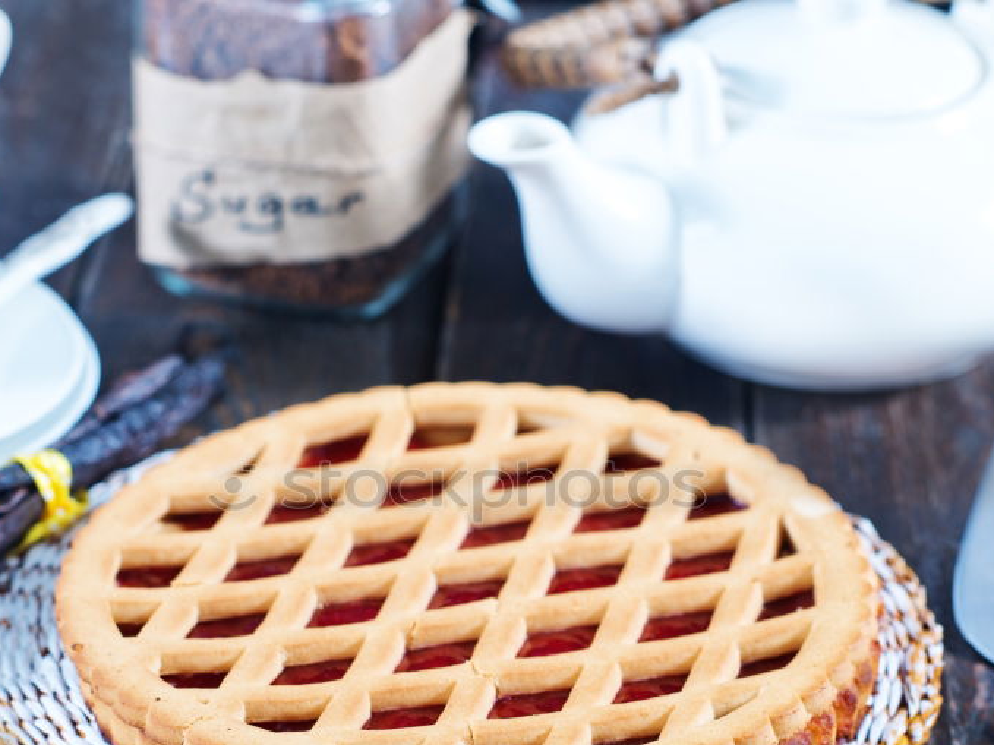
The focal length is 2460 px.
Q: Please estimate how far the yellow ribbon tie at <51, 493> lies from the spot at <480, 697>. Answer in centimeters.
A: 17.2
Q: Please estimate how far the lattice pie at <473, 624> lies from the spot at <650, 630>. Answer in centimeters.
A: 5.3
Q: Please estimate how far the spot at <838, 311> lies from the spot at <368, 6>. Answer in centimeters.
A: 19.6
Q: Tell me the distance from the camera to the yellow ribbon tie at <51, 493>. Answer in centimeters.
A: 78.3
